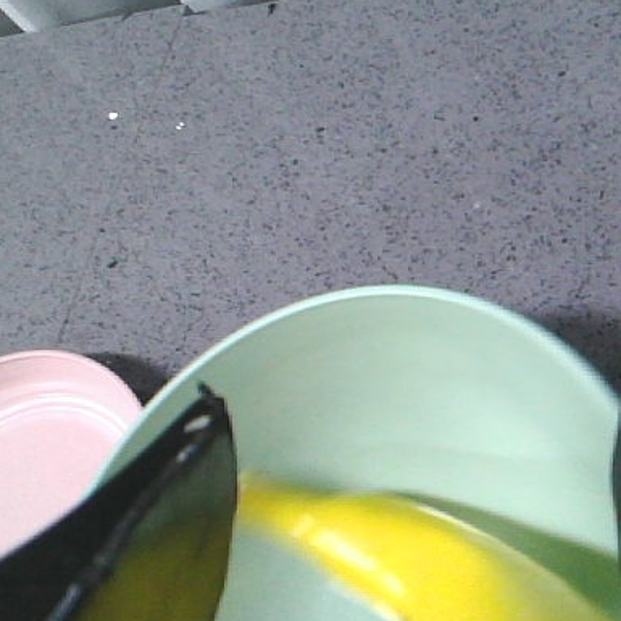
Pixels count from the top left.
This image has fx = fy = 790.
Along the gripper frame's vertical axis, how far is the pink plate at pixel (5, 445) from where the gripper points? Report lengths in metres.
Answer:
0.164 metres down
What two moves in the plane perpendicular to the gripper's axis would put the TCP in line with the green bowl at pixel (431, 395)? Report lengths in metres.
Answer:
0.008 metres right, then 0.082 metres down
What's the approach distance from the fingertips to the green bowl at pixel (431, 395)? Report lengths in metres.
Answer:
approximately 0.145 metres
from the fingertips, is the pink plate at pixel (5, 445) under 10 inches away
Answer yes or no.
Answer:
no
